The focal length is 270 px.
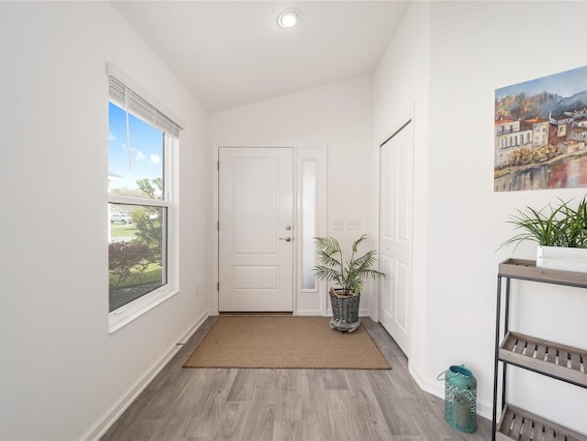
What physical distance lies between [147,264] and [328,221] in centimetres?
192

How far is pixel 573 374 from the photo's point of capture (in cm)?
110

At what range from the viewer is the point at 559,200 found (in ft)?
4.43

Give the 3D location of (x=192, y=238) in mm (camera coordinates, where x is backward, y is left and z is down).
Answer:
(-2846, 1041, 189)

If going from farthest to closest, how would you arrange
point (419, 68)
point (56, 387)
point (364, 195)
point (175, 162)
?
point (364, 195)
point (175, 162)
point (419, 68)
point (56, 387)

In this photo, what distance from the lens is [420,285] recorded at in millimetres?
1923

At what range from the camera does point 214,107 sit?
10.3 feet

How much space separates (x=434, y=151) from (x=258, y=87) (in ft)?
6.46

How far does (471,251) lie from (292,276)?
2051mm

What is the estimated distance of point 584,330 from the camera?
1.28 m

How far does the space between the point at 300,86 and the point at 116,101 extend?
198cm

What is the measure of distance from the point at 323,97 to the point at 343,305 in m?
2.38

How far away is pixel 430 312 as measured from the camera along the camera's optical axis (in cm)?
181

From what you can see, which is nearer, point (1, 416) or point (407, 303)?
point (1, 416)

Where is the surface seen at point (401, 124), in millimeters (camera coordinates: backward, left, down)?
(-2284, -926, -816)

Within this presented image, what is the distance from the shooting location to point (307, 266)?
3.29 m

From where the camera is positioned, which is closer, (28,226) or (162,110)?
(28,226)

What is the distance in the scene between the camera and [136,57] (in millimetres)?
1855

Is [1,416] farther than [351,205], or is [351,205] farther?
[351,205]

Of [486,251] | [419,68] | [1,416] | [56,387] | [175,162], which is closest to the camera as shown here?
[1,416]

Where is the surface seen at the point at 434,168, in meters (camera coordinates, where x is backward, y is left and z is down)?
(-1.78, -0.94, -0.35)

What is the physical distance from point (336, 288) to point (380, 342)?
77cm

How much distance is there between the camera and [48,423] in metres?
1.22
